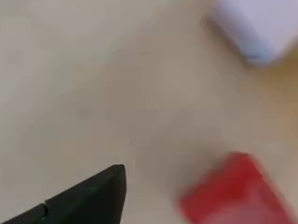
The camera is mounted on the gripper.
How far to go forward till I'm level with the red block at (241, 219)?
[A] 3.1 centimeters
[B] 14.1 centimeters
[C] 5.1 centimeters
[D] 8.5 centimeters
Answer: A
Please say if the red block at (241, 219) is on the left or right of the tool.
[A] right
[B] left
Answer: A
